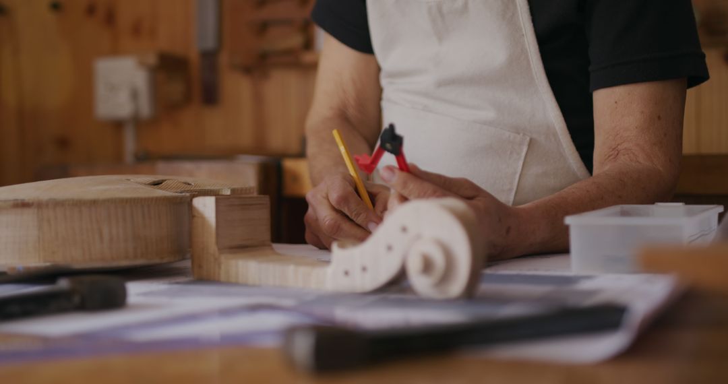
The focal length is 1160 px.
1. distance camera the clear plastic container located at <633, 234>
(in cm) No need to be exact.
The clear plastic container located at <633, 234> sits about 113cm away.
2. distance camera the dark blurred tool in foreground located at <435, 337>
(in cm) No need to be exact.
The dark blurred tool in foreground located at <435, 337> sits about 83cm away.
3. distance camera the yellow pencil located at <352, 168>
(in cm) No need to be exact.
The yellow pencil located at <352, 168> sits about 137cm away.
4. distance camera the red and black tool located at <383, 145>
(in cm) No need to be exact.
The red and black tool located at <383, 145> sits about 109cm away.
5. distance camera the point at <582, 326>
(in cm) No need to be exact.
The point at <582, 326> sits about 86cm away.
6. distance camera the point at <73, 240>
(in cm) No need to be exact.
The point at <73, 240> sits about 113cm away.
